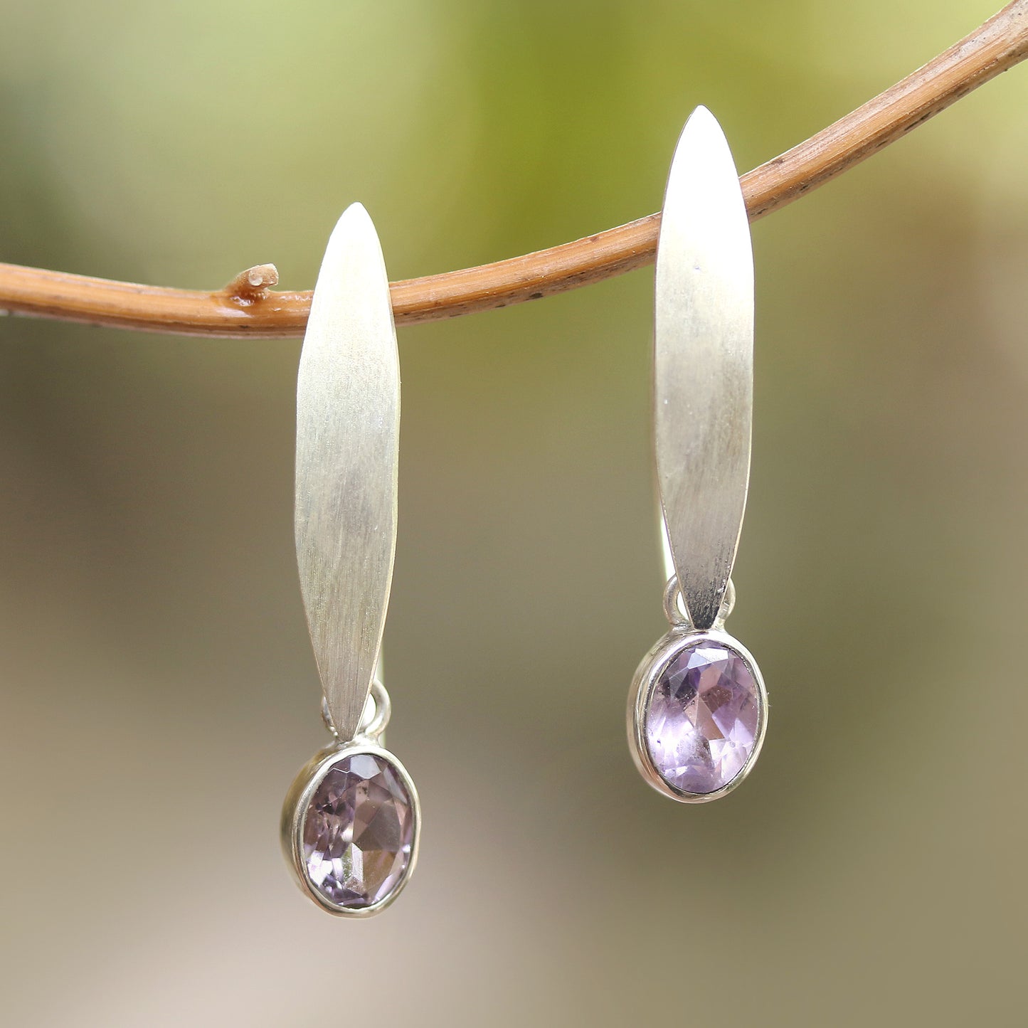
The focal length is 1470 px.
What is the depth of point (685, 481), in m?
0.084
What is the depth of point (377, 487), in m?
0.083
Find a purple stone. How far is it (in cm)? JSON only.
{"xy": [359, 832], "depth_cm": 8.4}
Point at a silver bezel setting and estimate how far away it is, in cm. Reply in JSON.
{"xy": [300, 810], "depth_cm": 8.3}
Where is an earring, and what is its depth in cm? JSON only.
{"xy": [348, 584], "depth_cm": 8.3}
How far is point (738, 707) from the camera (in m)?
0.087
